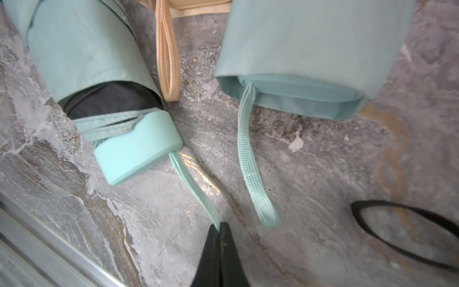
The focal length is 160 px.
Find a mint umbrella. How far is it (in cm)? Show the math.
Position in the image: (87, 50)
Endpoints: (77, 130), (157, 87)
Apparent size = √((157 − 77)² + (130 − 87)²) = 91 px
True size ≈ 5.1 cm
Distance from the camera = focal length × true size / apparent size = 160 × 5.1 / 91 = 9.0 cm
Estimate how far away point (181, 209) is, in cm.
11.4
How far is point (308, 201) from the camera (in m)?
0.09
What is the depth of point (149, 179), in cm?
11.9
